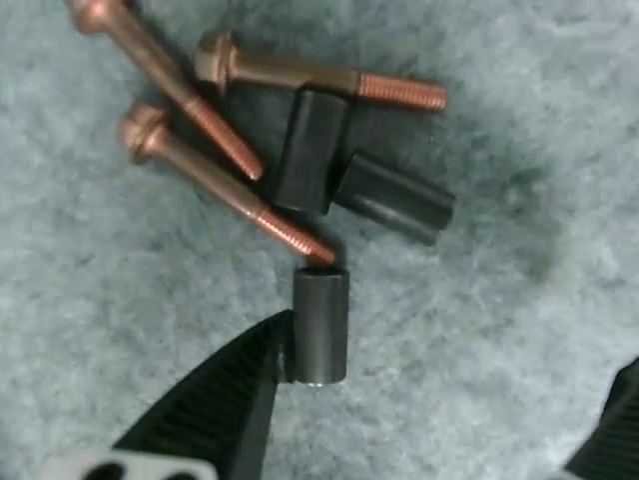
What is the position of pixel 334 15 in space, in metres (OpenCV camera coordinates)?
(0.001, -0.068, 0.138)

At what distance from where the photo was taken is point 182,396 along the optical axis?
0.090m

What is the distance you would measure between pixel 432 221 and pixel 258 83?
0.213ft

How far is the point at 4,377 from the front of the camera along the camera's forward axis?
148mm

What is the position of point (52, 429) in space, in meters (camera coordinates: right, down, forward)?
(-0.093, 0.063, 0.151)

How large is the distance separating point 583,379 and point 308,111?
123mm

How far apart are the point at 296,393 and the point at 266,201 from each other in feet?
0.210

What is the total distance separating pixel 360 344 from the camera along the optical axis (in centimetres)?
14.7

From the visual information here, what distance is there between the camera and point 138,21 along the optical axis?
5.12 inches

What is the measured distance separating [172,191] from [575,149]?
0.418 feet

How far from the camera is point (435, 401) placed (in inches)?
5.85

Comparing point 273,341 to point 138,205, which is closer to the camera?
point 273,341

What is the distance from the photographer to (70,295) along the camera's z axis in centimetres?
14.6

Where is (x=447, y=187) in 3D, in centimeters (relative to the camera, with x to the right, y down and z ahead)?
(3.7, -1.7, 14.3)

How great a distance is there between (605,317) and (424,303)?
2.31 inches

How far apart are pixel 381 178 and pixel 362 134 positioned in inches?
0.79

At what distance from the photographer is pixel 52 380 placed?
0.488 feet

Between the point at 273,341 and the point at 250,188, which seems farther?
the point at 250,188

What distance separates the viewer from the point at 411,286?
0.145m

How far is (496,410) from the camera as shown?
5.86 inches
